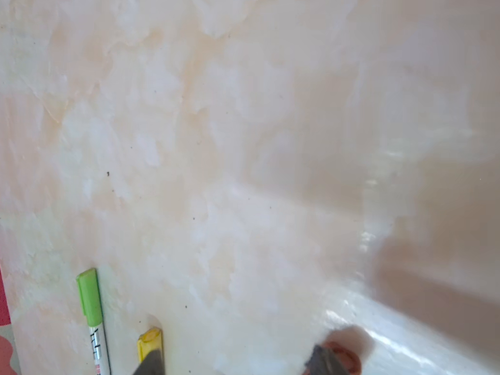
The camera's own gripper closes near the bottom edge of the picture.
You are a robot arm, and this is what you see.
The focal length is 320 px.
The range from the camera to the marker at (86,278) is 0.242 meters.
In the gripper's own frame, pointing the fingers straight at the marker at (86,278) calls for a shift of 0.111 meters to the left and 0.082 meters down.
